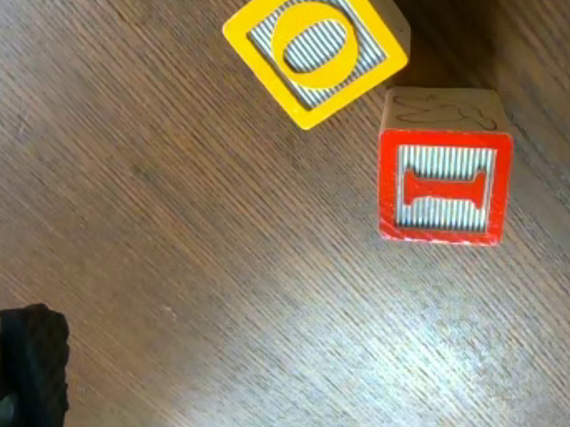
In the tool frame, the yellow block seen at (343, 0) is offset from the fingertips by 0.1 in right, 1.9 in up and 1.7 in forward.
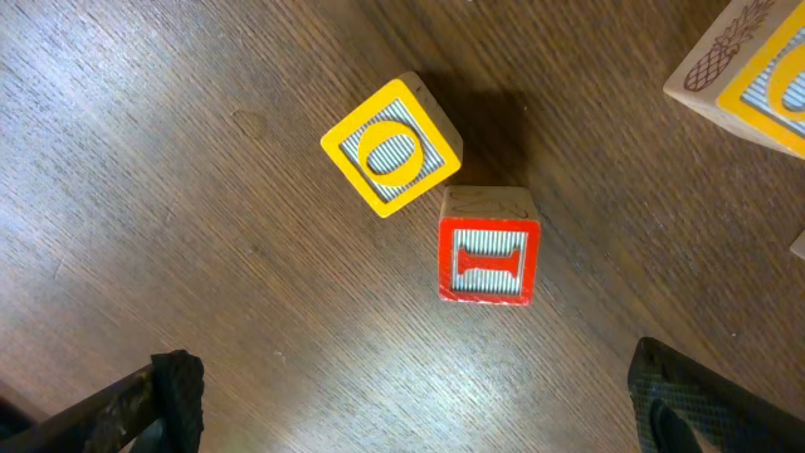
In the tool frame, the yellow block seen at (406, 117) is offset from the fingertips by 0.1 in right, 2.0 in up and 1.7 in forward.
